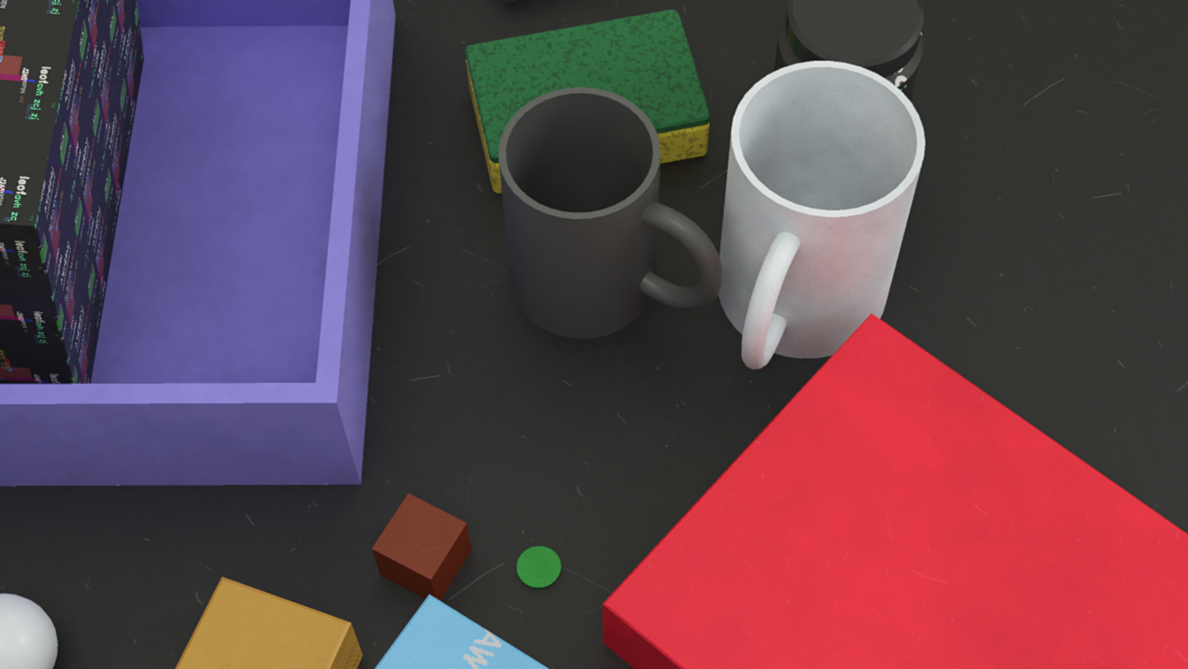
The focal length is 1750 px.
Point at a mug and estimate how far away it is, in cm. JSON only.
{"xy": [819, 164], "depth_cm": 77.9}
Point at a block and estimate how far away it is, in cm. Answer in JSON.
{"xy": [422, 548], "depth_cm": 70.7}
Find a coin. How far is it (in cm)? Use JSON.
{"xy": [539, 567], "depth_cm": 73.0}
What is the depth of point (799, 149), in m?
0.770
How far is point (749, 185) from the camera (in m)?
0.695
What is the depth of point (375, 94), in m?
0.806
